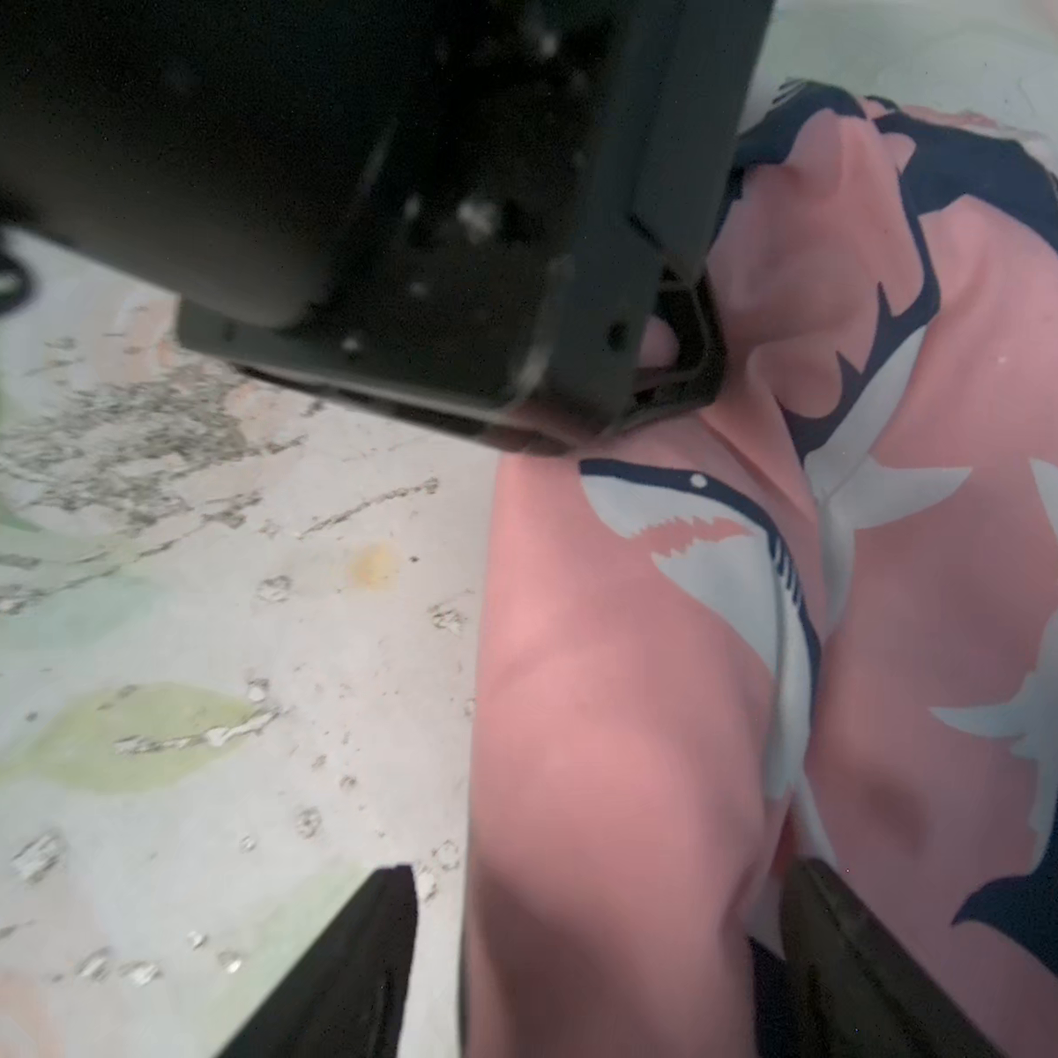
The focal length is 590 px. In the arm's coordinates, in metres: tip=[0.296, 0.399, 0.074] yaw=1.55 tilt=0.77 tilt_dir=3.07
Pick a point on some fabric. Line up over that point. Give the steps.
Fabric: pixel (870, 626)
Where the gripper would land: (578, 872)
Offset right in the image ≈ 0.081 m
Offset up in the image ≈ 0.048 m
Image right, in the arm's axes = (cos(yaw), sin(yaw)) = (cos(1.55), sin(1.55)) = (0.021, 1.000)
Image up, in the arm's axes = (-sin(yaw), cos(yaw)) = (-1.000, 0.021)
Move = offset right × image right + offset up × image up = 0.081 × (0.021, 1.000) + 0.048 × (-1.000, 0.021) = (-0.046, 0.082) m
Target = tip + move = (0.296, 0.399) + (-0.046, 0.082) = (0.250, 0.481) m
Distance to move = √((-0.046)² + 0.082²) = 0.094 m
Lined up already (within 0.02 m)? 0.094 ≥ 0.02, so no
